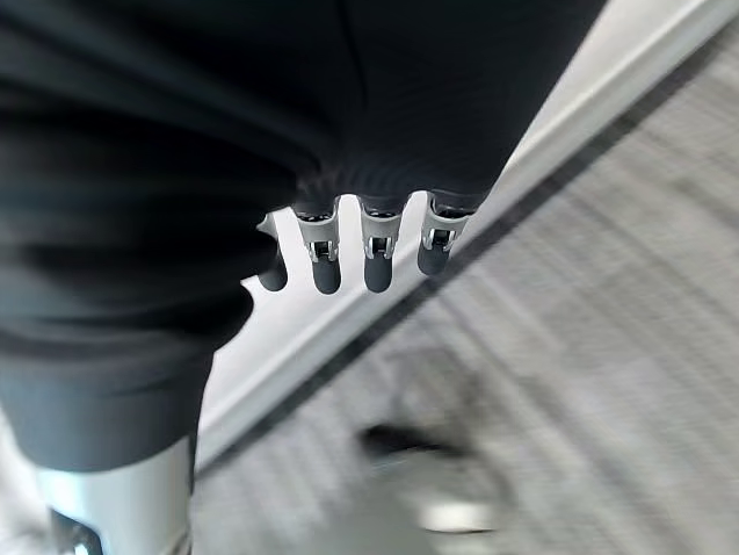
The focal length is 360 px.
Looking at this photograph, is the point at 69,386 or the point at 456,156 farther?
the point at 456,156

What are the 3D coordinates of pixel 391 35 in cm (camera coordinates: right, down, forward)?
(0.3, -2.9, 4.6)

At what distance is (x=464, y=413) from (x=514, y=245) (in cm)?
31.9

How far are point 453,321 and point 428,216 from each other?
0.549 m

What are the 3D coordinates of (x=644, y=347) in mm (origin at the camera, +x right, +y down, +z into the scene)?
(439, 113, 602)

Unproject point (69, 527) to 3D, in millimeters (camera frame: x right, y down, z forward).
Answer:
(-57, 48, 64)

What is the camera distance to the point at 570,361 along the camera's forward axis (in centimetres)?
62.0

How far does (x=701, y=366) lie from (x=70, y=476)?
76.8 centimetres

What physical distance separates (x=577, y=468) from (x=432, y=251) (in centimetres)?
57.1

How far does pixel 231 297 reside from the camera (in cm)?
5.9

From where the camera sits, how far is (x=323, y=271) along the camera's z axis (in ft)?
0.525

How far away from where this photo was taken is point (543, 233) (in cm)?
68.9

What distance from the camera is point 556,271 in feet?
2.192

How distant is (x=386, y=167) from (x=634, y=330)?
69.8 cm

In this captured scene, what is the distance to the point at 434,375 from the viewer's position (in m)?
0.666

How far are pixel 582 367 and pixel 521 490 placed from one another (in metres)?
0.221

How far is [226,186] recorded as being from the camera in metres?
0.049

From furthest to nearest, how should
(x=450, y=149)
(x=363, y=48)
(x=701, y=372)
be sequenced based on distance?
(x=701, y=372) > (x=450, y=149) > (x=363, y=48)

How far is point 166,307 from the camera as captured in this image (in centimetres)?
5.1

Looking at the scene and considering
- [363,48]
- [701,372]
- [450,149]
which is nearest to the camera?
[363,48]

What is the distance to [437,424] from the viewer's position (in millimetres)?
640

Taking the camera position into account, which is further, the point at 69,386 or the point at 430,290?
the point at 430,290

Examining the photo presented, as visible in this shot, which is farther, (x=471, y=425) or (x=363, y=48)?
(x=471, y=425)
